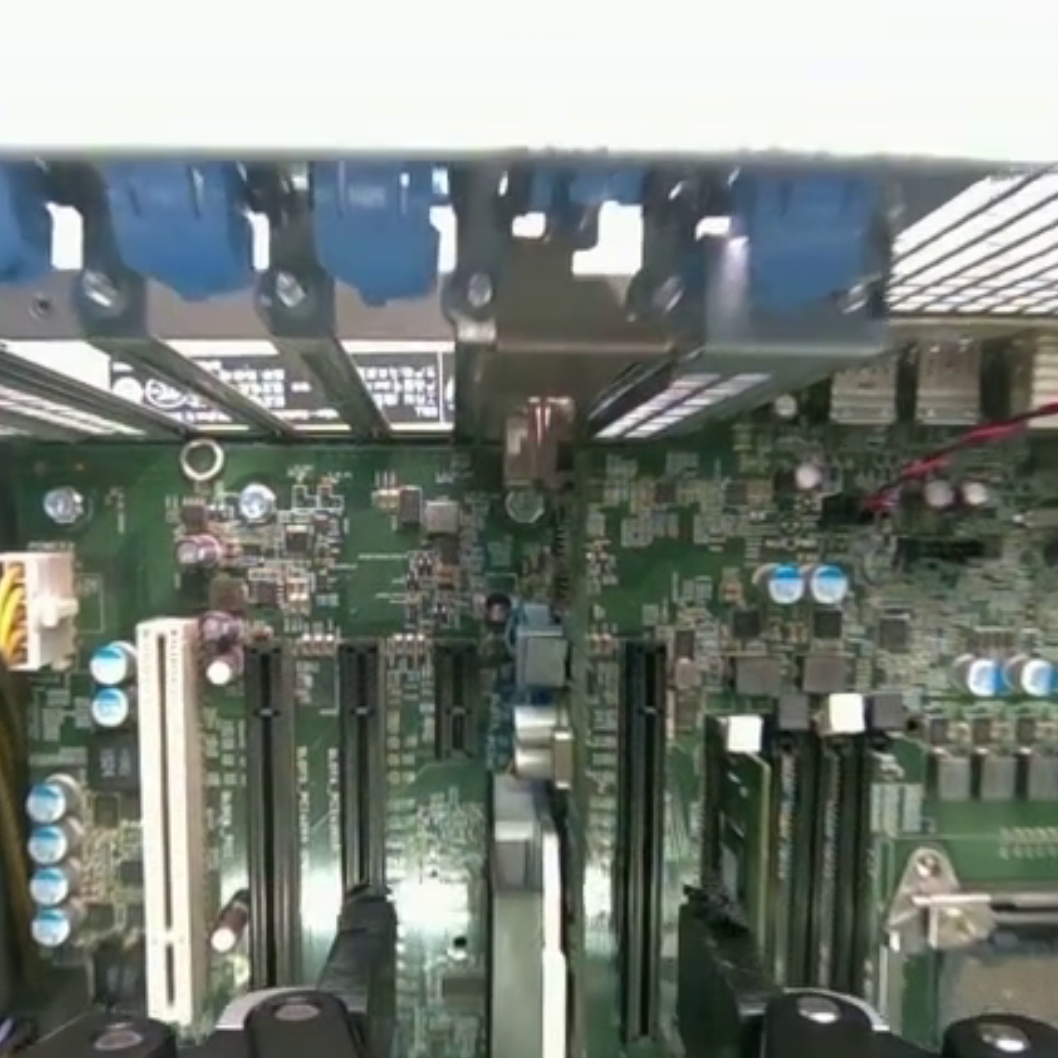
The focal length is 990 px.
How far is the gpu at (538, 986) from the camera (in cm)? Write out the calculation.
Actual span ≈ 1.2 cm
Endpoints: (491, 986), (566, 986)
Apparent span = 566 - 491 = 75 px
Depth = focal length · actual span / apparent span = 990 · 1.2 / 75 = 15.8 cm
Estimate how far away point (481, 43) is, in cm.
6.5
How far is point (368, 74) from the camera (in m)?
0.065
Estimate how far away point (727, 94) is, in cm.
6.6
